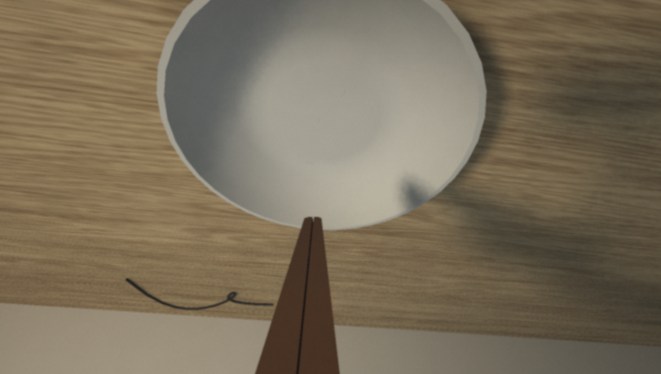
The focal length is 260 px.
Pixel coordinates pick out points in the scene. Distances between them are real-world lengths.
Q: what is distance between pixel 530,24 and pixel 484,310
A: 469 mm
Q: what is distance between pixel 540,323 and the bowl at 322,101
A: 621 mm
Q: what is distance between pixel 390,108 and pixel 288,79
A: 62 mm
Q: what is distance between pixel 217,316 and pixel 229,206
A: 400 mm
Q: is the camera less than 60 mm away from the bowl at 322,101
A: no
